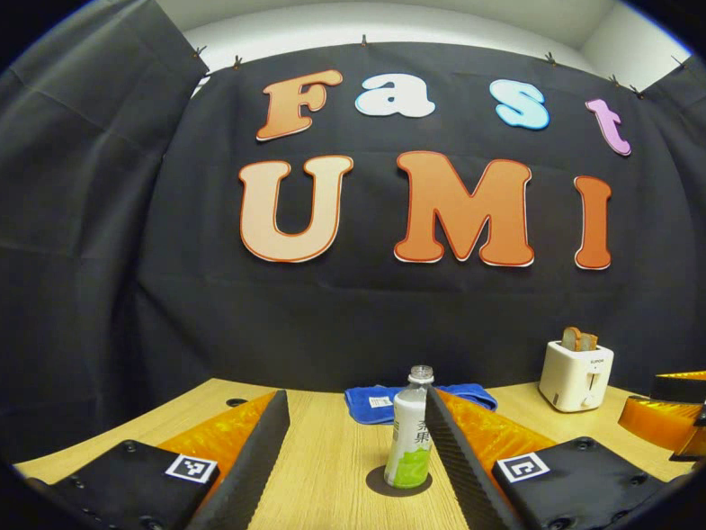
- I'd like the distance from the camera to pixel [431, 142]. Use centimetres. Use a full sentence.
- The estimated depth of pixel [431, 142] from the camera is 70.2 centimetres.
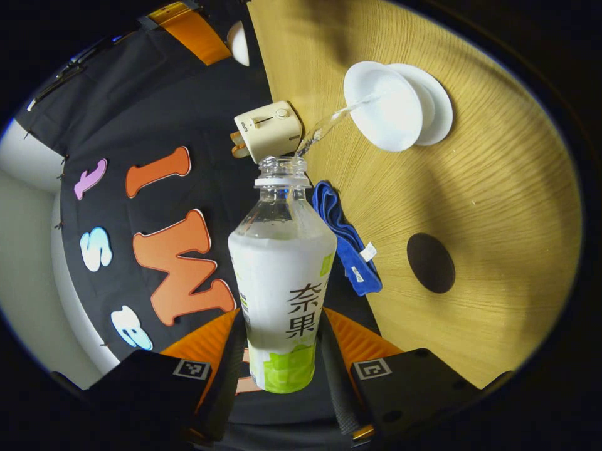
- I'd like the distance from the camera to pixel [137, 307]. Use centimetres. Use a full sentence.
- The estimated depth of pixel [137, 307] from the camera is 50.2 centimetres.
